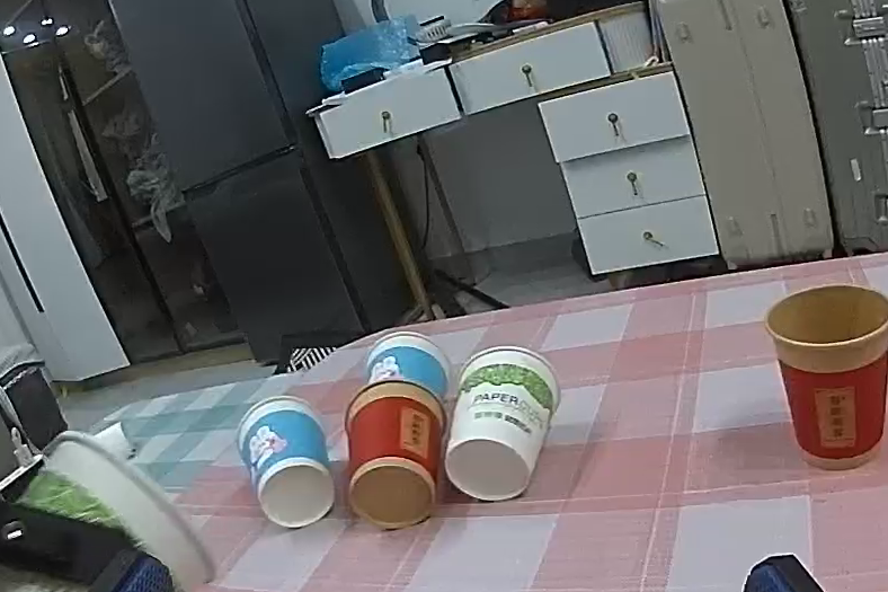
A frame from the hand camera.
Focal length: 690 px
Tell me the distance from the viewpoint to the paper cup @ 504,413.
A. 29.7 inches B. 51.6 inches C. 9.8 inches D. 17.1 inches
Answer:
D
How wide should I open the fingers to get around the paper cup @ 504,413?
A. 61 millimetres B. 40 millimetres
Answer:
A
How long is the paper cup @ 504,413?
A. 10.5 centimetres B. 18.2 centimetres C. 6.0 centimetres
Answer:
A
